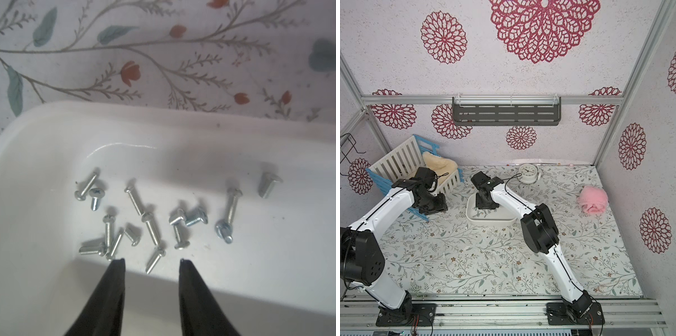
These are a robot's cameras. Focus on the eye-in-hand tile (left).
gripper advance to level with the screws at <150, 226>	4.9 cm
